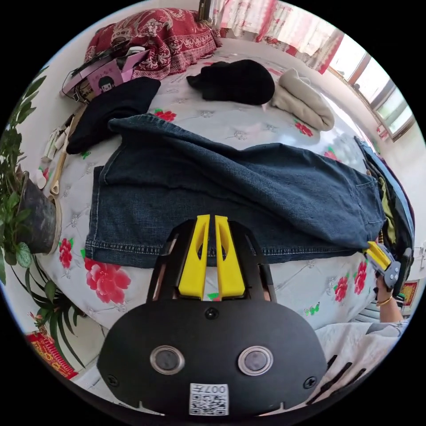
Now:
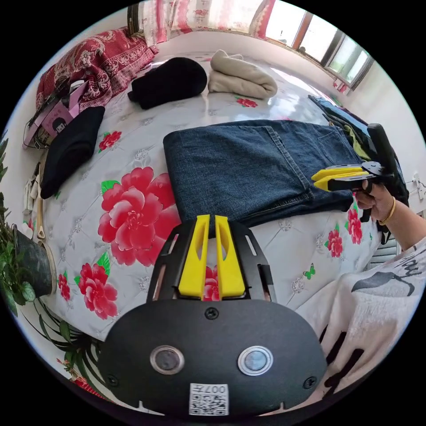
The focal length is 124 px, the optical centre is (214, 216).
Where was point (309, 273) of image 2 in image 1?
[314, 310]
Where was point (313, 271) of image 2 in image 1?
[317, 309]
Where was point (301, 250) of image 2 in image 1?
[314, 287]
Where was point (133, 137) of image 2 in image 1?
[188, 125]
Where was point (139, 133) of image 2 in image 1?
[196, 123]
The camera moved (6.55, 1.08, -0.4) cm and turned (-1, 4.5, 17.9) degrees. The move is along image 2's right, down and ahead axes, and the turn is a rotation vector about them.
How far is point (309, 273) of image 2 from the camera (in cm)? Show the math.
Match in image 1: (314, 310)
Lens distortion: too large to triangulate
Depth ≈ 21.2 cm
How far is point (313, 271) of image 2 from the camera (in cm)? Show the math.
Match in image 1: (317, 309)
Lens distortion: too large to triangulate
Depth ≈ 21.4 cm
